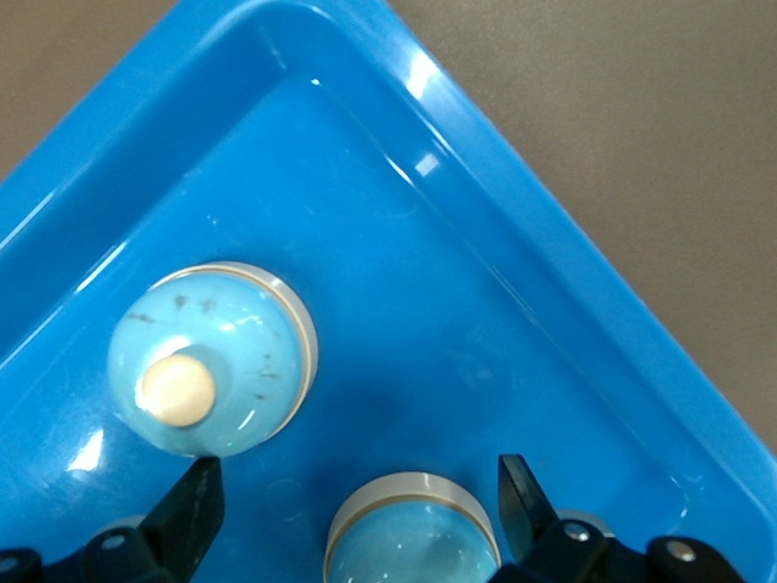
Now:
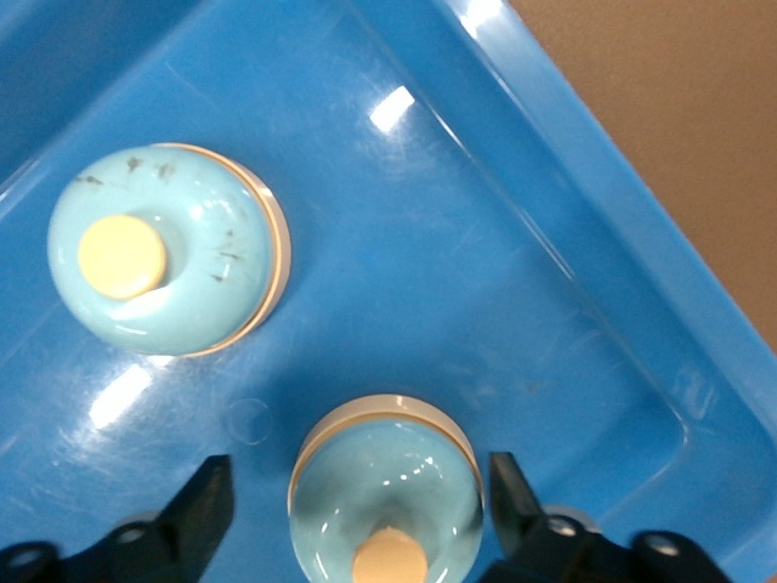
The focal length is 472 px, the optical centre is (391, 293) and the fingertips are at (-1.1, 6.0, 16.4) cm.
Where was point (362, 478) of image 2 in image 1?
[391, 560]
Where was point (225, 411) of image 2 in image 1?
[264, 490]
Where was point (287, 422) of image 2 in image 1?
[319, 499]
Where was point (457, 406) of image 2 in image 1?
[477, 480]
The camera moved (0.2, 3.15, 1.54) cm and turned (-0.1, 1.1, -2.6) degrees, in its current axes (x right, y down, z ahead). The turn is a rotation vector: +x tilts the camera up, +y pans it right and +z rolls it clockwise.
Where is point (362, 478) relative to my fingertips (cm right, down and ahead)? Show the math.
Match in image 1: (391, 560)
Lens distortion: small
Corrected for the turn = (391, 560) rotated by (0.1, -1.1, 2.6) degrees = (370, 559)
Parallax in y = 559 - 478 = 81 px
Pixels from centre = 559 - 293 = 266 px
Depth = (focal length * move down - pixels from centre * move ahead) / parallax = (472 * 3.15 - 266 * 1.54) / 81 = (1486.8 - 409.64) / 81 = 1077.16 / 81 = 13.3 cm
Right of the camera = (x - centre x) * depth / focal length = (362 - 391) * 13.3 / 472 = -0.8 cm
Down from the camera = (y - centre y) * depth / focal length = (478 - 293) * 13.3 / 472 = 5.2 cm
From the fingertips = (right, down, depth) - fingertips = (-0.8, 5.2, 13.3) - (-1.1, 6.0, 16.4) = (0.3, -0.8, -3.1) cm
Between the fingers? maybe
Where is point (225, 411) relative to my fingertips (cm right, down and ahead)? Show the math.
Match in image 1: (264, 490)
Lens distortion: small
Corrected for the turn = (264, 490) rotated by (0.1, -1.1, 2.6) degrees = (245, 484)
Parallax in y = 484 - 411 = 73 px
Pixels from centre = 484 - 293 = 191 px
Depth = (focal length * move down - pixels from centre * move ahead) / parallax = (472 * 3.15 - 191 * 1.54) / 73 = (1486.8 - 294.14) / 73 = 1192.66 / 73 = 16.3 cm
Right of the camera = (x - centre x) * depth / focal length = (225 - 391) * 16.3 / 472 = -5.7 cm
Down from the camera = (y - centre y) * depth / focal length = (411 - 293) * 16.3 / 472 = 4.1 cm
From the fingertips = (right, down, depth) - fingertips = (-5.7, 4.1, 16.3) - (-1.1, 6.0, 16.4) = (-4.6, -1.9, -0.1) cm
Between the fingers? no
